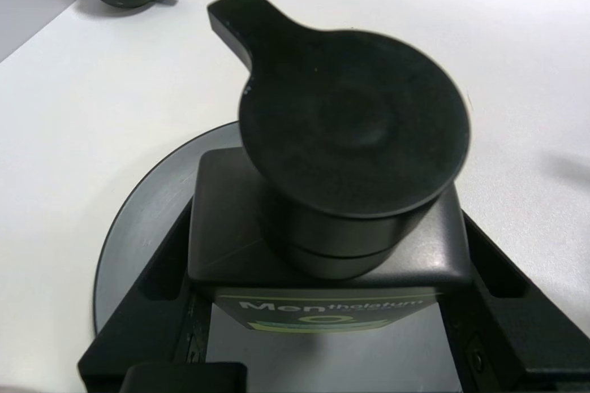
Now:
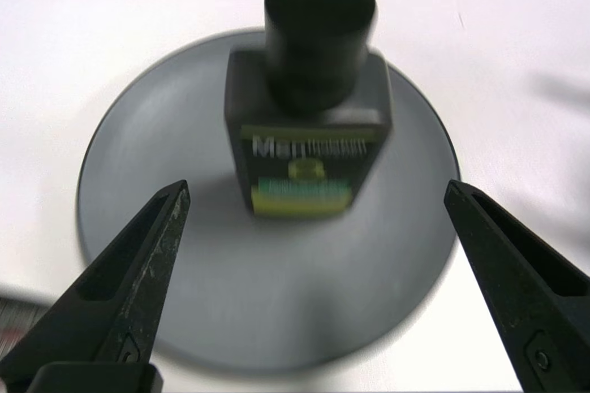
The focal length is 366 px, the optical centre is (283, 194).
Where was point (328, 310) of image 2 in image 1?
out of view
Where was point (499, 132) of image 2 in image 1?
[515, 214]
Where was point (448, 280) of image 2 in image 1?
hidden
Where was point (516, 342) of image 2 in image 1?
on the gripper
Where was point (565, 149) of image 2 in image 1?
[584, 232]
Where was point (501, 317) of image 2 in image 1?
on the gripper
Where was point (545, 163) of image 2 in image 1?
[564, 246]
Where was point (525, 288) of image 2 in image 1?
on the gripper
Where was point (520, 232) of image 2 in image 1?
on the gripper
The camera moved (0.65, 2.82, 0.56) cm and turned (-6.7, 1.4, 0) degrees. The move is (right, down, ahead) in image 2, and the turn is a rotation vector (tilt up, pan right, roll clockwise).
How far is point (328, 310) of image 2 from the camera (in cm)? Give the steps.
Same point in image 1: out of view, so can't triangulate
Depth by eye ≈ 20.3 cm
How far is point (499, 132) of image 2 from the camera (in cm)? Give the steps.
Same point in image 1: (515, 214)
Lens distortion: small
Corrected for the turn = (515, 214) rotated by (6.7, -1.4, 0) degrees = (503, 171)
Disparity in y = 171 − 132 = 39 px
Pixels from centre = 171 − 194 = -23 px
Depth = (focal length × move down − pixels from centre × move ahead) ÷ disparity = (366 × 2.82 − (-23) × 0.56) ÷ 39 = (1032.12 − (-12.88)) ÷ 39 = 1045 ÷ 39 = 26.8 cm
